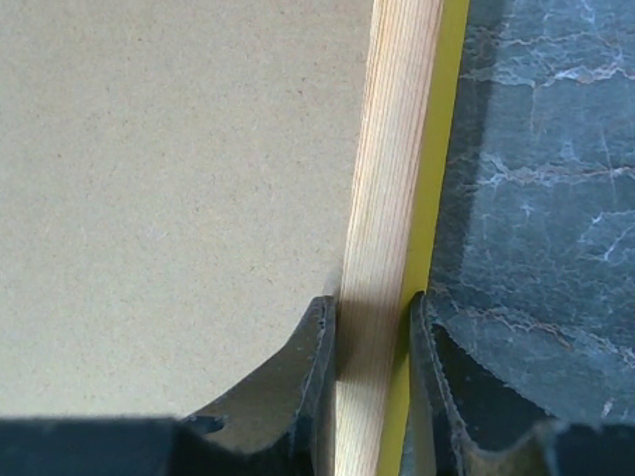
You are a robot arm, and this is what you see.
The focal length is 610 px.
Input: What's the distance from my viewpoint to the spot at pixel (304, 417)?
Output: 0.077 m.
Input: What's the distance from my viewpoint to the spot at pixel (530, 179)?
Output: 0.133 m.
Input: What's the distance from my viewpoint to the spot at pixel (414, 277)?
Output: 0.144 m.
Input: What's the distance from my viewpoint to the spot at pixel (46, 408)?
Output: 0.219 m.
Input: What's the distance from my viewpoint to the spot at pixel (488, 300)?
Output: 0.143 m.
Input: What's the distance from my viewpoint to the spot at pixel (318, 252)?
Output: 0.157 m.
